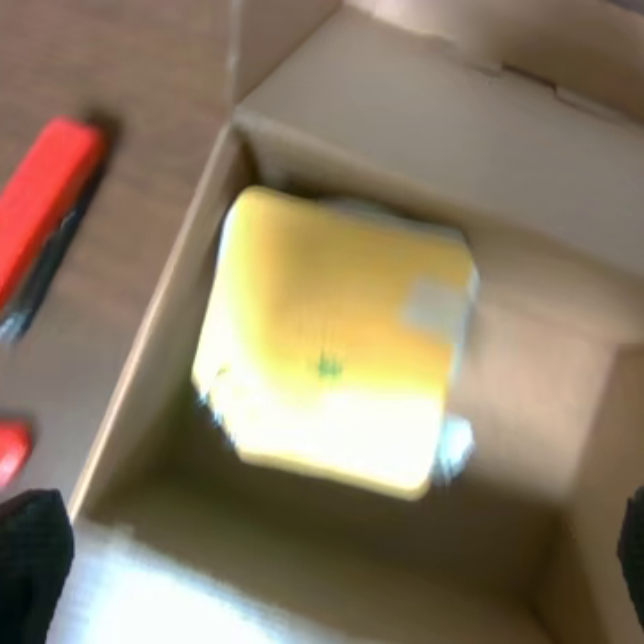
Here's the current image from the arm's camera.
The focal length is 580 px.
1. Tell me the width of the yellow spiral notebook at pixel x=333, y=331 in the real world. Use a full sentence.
Edge to edge, the yellow spiral notebook at pixel x=333, y=331 spans 7.9cm.
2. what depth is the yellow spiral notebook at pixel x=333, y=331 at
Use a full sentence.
The yellow spiral notebook at pixel x=333, y=331 appears at a camera distance of 18.4cm.
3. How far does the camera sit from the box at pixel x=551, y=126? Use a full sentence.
The distance from the camera to the box at pixel x=551, y=126 comes out to 24.2cm.
